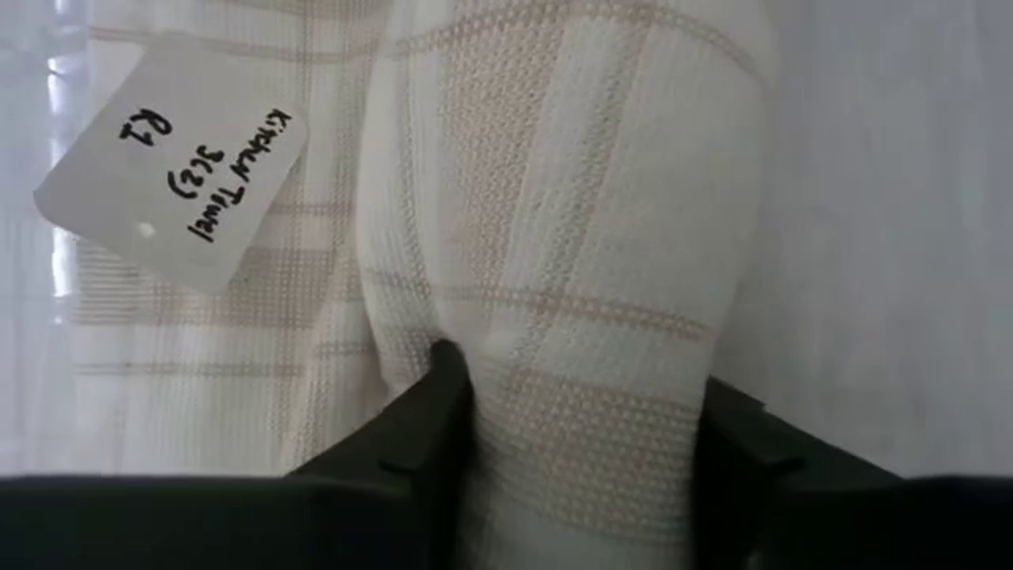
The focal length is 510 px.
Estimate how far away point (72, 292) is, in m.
0.12
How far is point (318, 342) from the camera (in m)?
0.12
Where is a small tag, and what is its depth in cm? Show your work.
Position in the image: (163, 182)
Edges: (122, 255), (229, 61)
Size in the image = √((229 - 122)² + (255 - 61)²) = 222 px
True size ≈ 5.1 cm
Distance from the camera = focal length × true size / size in the image = 510 × 5.1 / 222 = 11.7 cm
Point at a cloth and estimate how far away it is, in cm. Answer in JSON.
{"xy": [512, 214], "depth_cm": 7.6}
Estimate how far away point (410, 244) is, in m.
0.09
